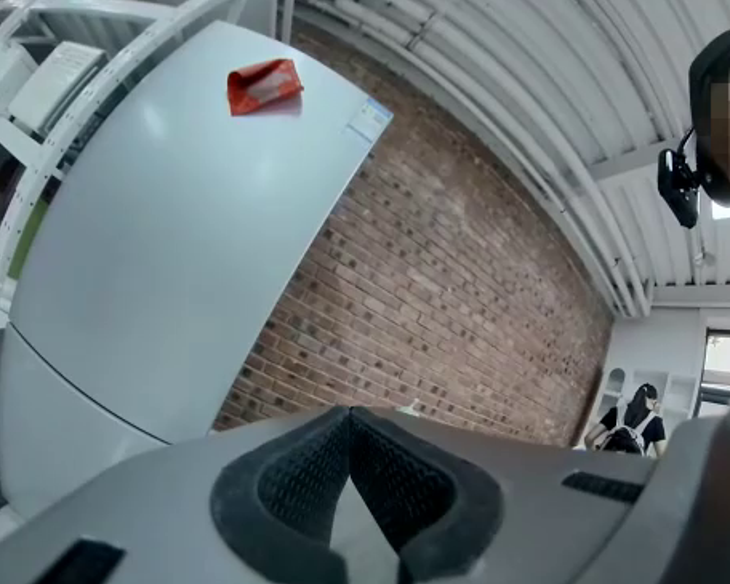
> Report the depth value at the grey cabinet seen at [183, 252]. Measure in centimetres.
Its depth is about 34.5 centimetres.
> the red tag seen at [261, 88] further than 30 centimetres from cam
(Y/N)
Y
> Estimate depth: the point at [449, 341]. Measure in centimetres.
Somewhere near 129.1 centimetres.
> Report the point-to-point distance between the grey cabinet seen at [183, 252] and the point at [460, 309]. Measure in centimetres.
About 129.4 centimetres.
